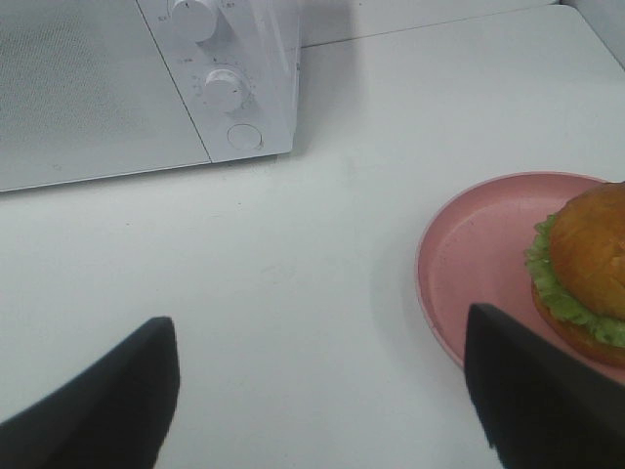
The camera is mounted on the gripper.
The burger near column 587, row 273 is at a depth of 0.298 meters.
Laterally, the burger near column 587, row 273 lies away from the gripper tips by 0.169 meters to the right.
